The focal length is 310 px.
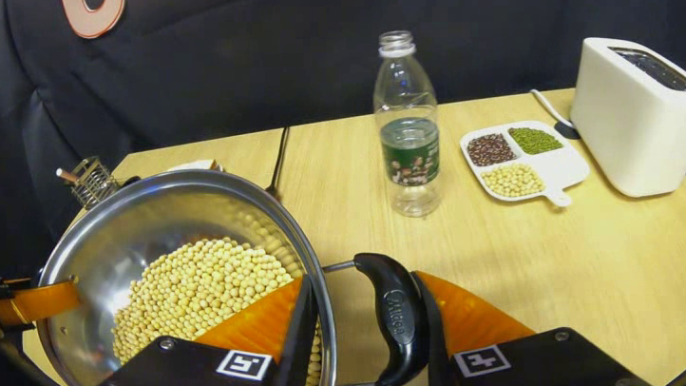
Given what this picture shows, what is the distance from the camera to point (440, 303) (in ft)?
0.38

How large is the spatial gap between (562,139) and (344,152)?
335 mm

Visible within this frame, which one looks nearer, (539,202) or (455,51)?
(539,202)

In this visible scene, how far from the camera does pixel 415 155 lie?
27.7 cm

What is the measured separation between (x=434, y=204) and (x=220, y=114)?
514 millimetres

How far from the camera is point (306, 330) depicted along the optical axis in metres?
0.11

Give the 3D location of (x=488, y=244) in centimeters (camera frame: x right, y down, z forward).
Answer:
(15.0, 6.7, 29.0)

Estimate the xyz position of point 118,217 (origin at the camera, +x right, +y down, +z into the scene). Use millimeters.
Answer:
(-182, 32, 198)

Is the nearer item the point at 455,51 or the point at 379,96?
the point at 379,96

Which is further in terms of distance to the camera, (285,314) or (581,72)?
(581,72)

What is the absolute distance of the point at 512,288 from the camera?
0.25 meters

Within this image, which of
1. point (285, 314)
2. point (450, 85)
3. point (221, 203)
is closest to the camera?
point (285, 314)

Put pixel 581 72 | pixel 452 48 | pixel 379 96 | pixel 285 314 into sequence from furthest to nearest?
pixel 452 48 > pixel 581 72 > pixel 379 96 > pixel 285 314

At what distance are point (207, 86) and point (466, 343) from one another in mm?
659

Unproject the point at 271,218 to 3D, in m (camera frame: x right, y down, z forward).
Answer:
(-0.043, 0.018, 0.181)

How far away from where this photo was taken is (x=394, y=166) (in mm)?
297

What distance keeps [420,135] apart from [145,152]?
0.66 m

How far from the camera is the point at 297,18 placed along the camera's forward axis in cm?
45.8

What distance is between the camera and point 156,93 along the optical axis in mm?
583

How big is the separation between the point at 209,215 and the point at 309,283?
12.1cm

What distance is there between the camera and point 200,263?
8.68 inches

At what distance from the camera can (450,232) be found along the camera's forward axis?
0.32 m

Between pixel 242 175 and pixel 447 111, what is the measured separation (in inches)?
14.55
